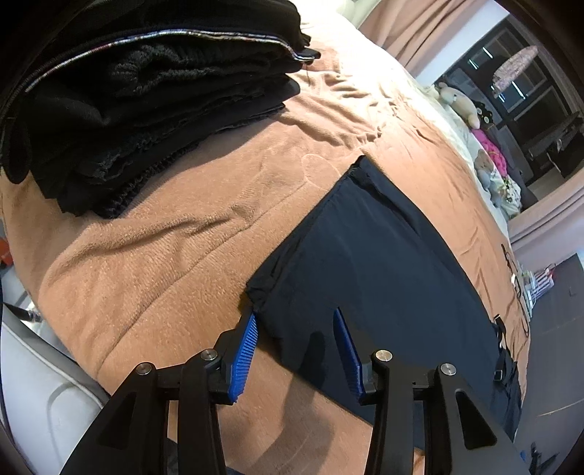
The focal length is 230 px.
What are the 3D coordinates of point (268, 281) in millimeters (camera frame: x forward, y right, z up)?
(136, -15, -17)

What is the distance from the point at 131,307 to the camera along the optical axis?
0.09 m

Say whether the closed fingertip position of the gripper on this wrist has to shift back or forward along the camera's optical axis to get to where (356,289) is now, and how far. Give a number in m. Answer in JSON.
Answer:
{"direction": "forward", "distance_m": 0.037}

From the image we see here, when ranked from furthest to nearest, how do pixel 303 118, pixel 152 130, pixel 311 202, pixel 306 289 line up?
pixel 303 118 → pixel 311 202 → pixel 306 289 → pixel 152 130

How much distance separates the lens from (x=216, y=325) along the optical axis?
0.12m

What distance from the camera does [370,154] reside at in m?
0.30

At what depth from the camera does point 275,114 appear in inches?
8.94

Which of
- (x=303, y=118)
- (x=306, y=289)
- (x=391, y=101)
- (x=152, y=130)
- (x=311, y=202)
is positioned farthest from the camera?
(x=391, y=101)

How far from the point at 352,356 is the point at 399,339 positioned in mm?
117

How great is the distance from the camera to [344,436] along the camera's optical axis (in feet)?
0.37

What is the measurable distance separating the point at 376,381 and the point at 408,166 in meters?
0.41

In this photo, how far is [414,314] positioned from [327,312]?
0.330 ft

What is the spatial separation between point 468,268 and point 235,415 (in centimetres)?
45.4

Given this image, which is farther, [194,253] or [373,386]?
[194,253]

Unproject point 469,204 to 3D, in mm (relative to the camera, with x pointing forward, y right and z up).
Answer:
(490, 510, 144)

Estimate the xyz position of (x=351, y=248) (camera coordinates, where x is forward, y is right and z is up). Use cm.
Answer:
(18.2, 4.8, 0.5)

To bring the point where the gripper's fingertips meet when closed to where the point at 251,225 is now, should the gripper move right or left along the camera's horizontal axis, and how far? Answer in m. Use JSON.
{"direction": "left", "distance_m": 0.029}

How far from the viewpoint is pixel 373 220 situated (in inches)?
8.33

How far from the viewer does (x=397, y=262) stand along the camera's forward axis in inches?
7.94

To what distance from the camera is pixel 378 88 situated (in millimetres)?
490

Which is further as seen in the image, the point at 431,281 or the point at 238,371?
the point at 431,281

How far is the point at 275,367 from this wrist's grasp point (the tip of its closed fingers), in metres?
0.04

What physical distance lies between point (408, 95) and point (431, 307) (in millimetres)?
868

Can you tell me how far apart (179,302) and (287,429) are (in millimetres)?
98

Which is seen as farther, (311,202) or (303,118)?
(303,118)

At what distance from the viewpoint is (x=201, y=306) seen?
4.55 inches

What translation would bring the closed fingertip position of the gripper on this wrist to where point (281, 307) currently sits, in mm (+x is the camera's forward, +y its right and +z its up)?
(2, -7, 3)
